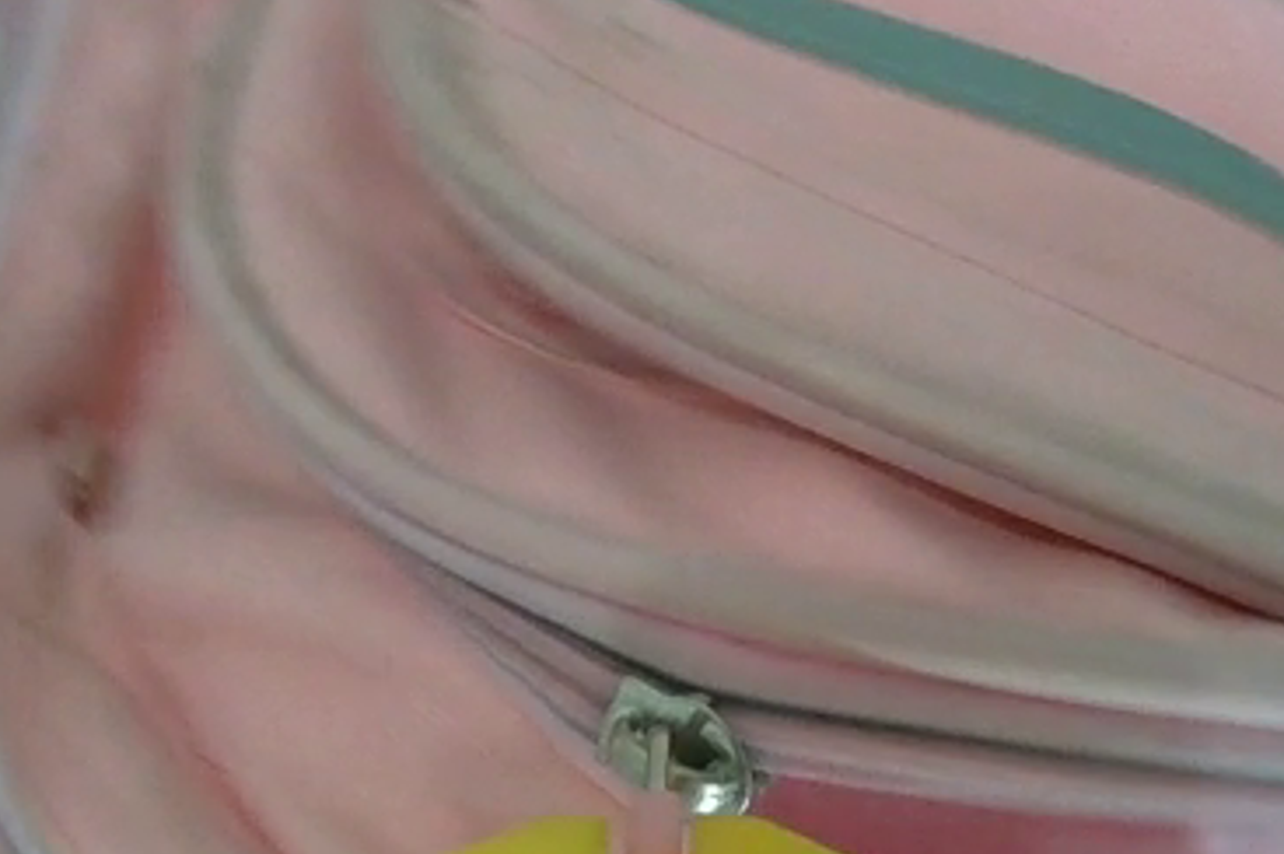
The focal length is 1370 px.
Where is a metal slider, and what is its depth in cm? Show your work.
Location: (683, 754)
Opposite edges: (607, 707), (755, 785)
Size in pixels = sqrt((755 - 607)^2 + (785 - 707)^2) = 167 px
True size ≈ 1.3 cm
Distance from the camera = focal length * true size / size in pixels = 1370 * 1.3 / 167 = 10.7 cm
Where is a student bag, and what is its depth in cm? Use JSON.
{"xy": [984, 166], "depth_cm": 16.8}
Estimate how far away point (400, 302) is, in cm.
13.8
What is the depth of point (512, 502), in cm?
11.6
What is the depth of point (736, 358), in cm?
13.0
